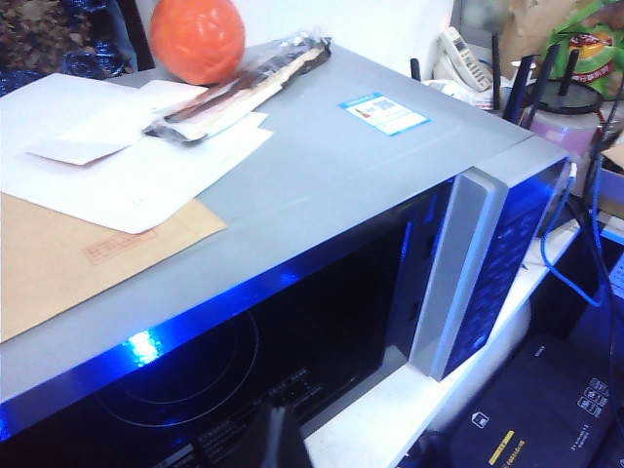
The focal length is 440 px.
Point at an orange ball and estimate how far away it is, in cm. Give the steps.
Location: (196, 34)
Endpoints: (150, 42), (244, 42)
Size in the image = 244 − 150 = 94 px
True size ≈ 7.2 cm
Depth = focal length × true size ÷ size in the image = 440 × 7.2 ÷ 94 = 33.7 cm
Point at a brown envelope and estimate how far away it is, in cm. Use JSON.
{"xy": [61, 258], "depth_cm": 22.1}
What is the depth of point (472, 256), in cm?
32.8
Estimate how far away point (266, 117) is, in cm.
34.1
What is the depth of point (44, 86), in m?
0.37
